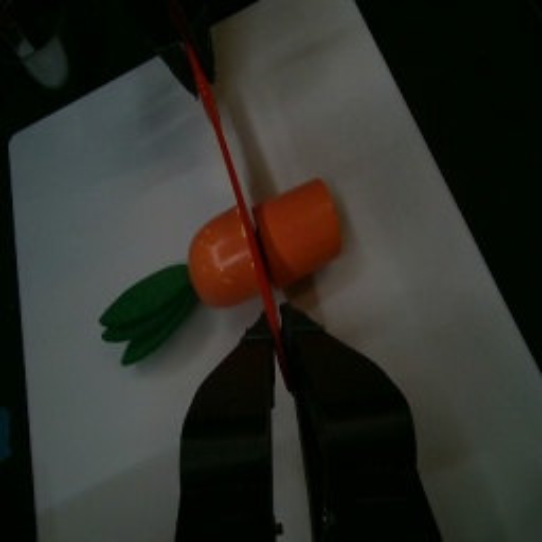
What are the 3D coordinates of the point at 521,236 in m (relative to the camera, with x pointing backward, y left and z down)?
(-0.171, -0.130, -0.015)

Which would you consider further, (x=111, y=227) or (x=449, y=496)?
(x=111, y=227)

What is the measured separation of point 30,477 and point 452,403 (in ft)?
0.700

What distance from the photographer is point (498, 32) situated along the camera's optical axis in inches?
7.82

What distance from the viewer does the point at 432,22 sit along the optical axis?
0.205 metres

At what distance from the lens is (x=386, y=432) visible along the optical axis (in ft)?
0.234

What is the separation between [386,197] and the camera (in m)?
0.182

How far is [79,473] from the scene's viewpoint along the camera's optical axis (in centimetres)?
16.8

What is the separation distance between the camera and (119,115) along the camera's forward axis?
214 millimetres

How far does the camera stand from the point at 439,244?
174 mm

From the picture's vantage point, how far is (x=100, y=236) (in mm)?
196

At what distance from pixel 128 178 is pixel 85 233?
0.035 metres

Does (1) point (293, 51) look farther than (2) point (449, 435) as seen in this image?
Yes

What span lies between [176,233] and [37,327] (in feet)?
0.290

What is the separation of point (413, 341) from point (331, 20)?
160mm

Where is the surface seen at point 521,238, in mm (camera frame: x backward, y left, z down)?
(-170, -130, -14)
